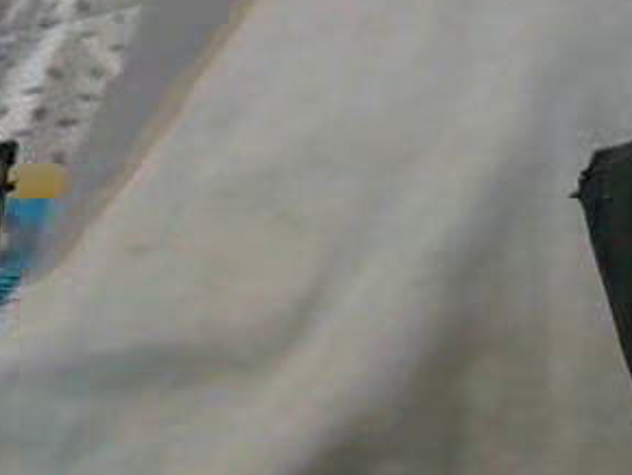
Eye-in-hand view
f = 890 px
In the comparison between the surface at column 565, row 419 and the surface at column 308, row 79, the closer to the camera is the surface at column 565, row 419.
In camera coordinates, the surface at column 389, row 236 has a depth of 160 mm.
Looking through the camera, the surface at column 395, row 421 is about 147 mm away.
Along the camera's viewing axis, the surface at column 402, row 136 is 170 mm out.
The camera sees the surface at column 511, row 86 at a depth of 167 mm.
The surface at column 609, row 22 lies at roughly 169 mm from the camera.
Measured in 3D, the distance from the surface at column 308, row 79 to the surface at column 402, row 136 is 29 mm.
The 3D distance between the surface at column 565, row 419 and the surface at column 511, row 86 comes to 59 mm.
